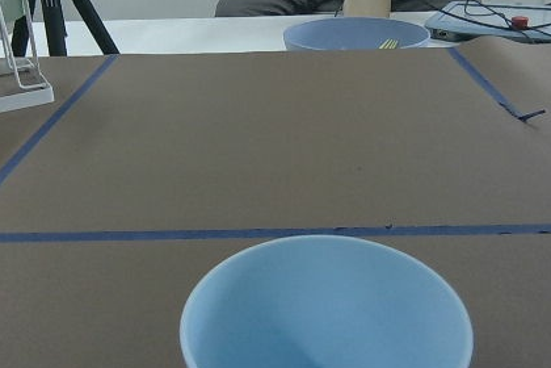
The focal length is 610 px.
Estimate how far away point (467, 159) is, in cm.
44.7
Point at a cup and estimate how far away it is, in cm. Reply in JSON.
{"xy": [315, 335], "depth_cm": 20.4}
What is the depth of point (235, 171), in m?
0.440
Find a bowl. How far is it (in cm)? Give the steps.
Location: (332, 33)
Endpoints: (283, 34), (428, 32)
Size in pixels = √((428 - 283)² + (34 - 32)²) = 145 px
Real size ≈ 19.9 cm
Depth = focal length · real size / size in pixels = 610 · 19.9 / 145 = 83.7 cm
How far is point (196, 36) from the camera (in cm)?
125.1
